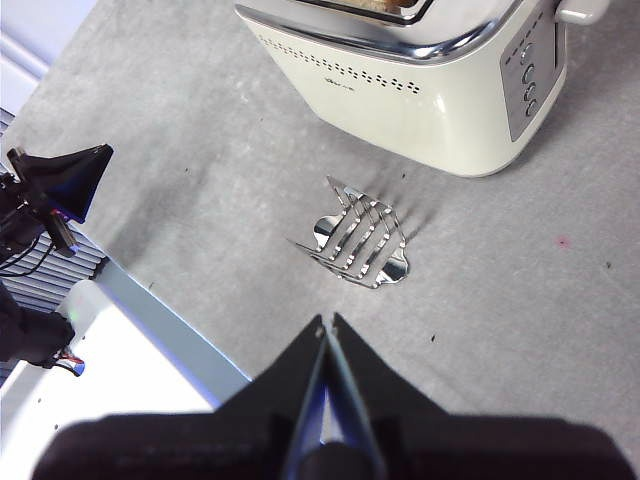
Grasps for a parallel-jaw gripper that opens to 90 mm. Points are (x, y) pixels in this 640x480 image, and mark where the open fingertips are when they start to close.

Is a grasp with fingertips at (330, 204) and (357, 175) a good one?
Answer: Yes

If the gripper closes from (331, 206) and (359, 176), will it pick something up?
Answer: Yes

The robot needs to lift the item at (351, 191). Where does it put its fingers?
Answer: [[334, 204], [356, 178]]

